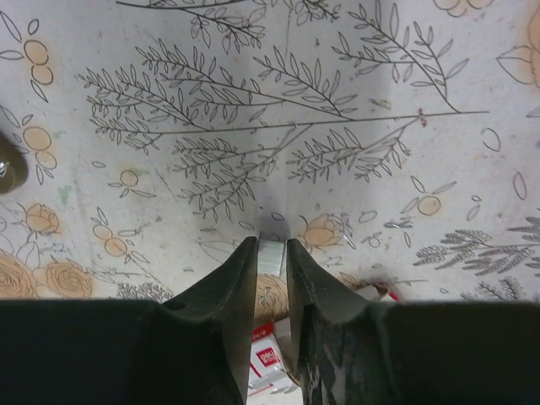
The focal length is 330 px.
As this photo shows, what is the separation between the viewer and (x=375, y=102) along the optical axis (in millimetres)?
122

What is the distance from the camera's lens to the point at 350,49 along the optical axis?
0.115 meters

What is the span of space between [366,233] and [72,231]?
0.145m

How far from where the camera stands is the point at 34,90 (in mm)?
134

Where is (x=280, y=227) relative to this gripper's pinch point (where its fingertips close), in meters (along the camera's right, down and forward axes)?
(0.004, -0.009, 0.003)

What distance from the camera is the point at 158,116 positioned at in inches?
5.27

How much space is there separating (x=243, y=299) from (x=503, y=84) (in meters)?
0.115

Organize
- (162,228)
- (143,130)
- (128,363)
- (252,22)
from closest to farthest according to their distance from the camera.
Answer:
(128,363) < (252,22) < (143,130) < (162,228)

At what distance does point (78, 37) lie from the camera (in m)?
0.123

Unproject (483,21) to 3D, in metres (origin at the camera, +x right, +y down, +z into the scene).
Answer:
(0.069, -0.061, 0.107)

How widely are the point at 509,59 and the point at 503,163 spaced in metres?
0.038

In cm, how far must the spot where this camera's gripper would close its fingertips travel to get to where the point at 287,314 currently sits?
4.8

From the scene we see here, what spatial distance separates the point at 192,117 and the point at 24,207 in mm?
103

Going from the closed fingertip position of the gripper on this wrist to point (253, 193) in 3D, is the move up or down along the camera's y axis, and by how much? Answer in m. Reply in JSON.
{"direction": "up", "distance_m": 0.024}

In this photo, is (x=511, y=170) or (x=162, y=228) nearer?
(x=511, y=170)

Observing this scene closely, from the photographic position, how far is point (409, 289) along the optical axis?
0.161 meters

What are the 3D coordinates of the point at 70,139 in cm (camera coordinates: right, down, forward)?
(-8.8, -2.9, 14.3)

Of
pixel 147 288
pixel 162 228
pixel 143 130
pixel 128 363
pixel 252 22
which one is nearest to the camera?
pixel 128 363

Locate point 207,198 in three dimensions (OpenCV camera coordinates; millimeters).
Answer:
(-29, -3, 149)

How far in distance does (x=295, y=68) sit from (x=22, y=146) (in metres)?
0.126

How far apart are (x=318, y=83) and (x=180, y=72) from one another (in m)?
0.052

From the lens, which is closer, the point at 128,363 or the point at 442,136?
the point at 128,363

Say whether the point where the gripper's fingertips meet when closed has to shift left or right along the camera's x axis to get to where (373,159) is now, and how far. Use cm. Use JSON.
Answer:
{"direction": "right", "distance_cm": 4.1}

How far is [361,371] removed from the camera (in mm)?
34

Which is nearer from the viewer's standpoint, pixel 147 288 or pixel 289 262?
pixel 289 262

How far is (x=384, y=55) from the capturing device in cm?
11.5

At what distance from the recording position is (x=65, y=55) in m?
0.126
